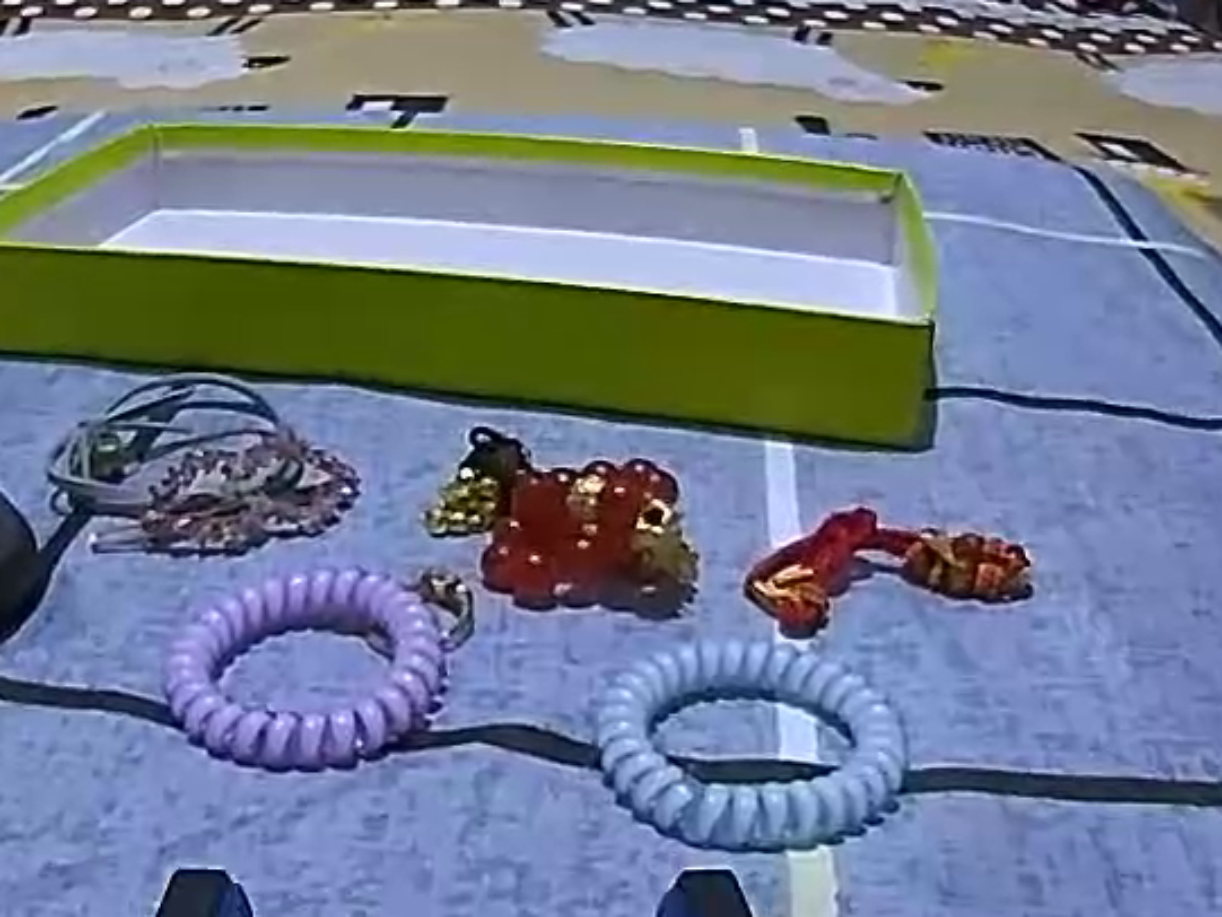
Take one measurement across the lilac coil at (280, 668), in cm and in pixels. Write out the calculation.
Physical size ≈ 5.0 cm
Opposite edges: (166, 668), (443, 668)
Size in the image = 443 - 166 = 277 px
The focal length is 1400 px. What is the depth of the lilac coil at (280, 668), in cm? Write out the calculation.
Depth = focal length · physical size / size in the image = 1400 · 5.0 / 277 = 25.3 cm
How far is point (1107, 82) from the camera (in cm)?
114.3
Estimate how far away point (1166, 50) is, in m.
1.27
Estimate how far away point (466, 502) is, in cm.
30.3
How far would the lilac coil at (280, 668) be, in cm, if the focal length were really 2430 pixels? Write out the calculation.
Depth = focal length · physical size / size in the image = 2430 · 5.0 / 277 = 43.9 cm
